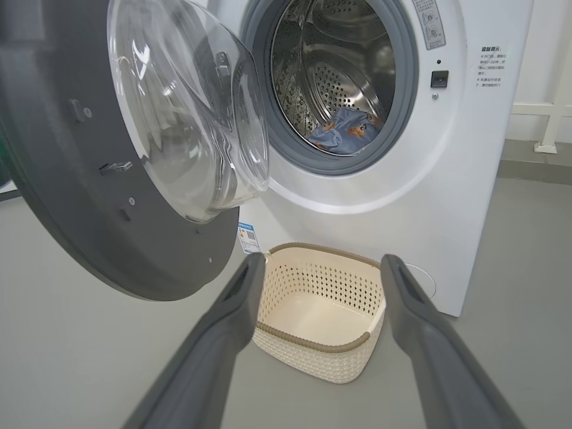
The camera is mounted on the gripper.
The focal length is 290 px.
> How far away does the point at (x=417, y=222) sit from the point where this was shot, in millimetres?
approximately 486 mm
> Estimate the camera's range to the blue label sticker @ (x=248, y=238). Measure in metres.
approximately 0.793 m
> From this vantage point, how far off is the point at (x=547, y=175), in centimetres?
approximately 93.2 cm
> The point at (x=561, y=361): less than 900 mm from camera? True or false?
true
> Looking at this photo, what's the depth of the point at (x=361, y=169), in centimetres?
approximately 52.2 cm
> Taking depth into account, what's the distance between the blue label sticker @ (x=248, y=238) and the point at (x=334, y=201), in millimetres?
approximately 299 mm
